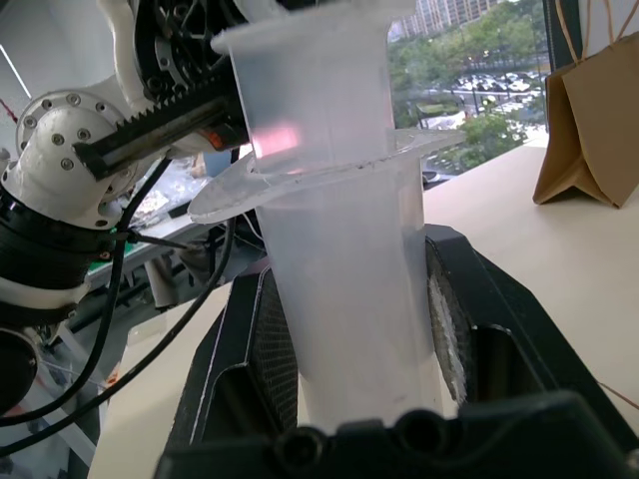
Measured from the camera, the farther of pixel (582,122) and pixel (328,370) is pixel (582,122).
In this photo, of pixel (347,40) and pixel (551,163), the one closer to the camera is pixel (347,40).
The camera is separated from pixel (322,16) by 6.3cm.
